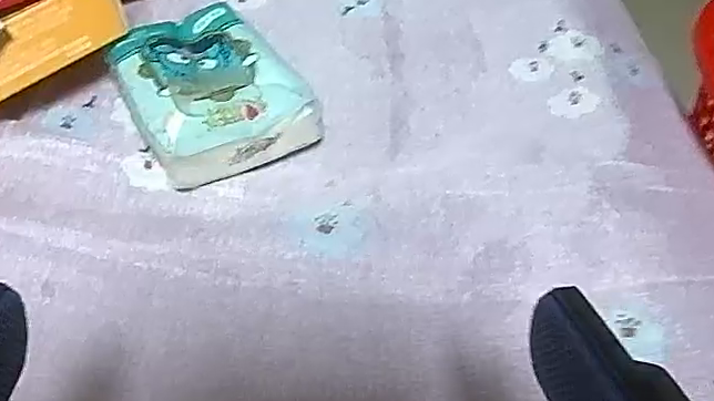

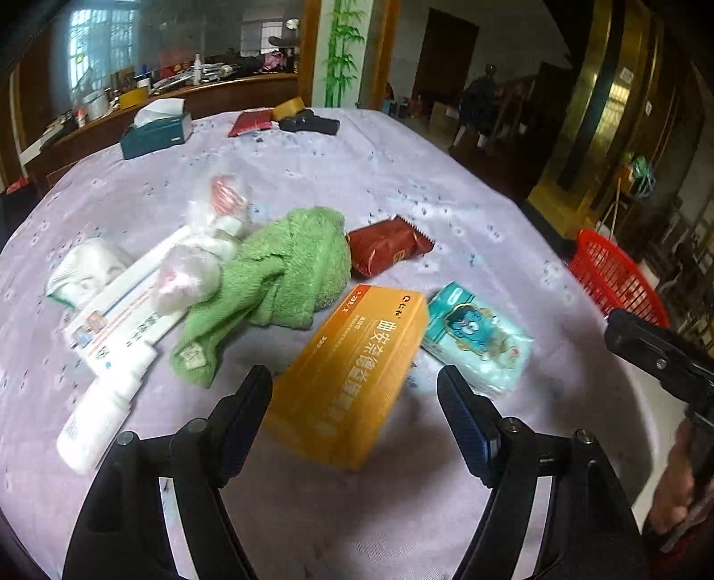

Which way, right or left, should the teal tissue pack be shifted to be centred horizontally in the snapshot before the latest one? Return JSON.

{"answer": "right"}

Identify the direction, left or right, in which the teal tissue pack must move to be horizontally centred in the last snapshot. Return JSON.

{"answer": "left"}

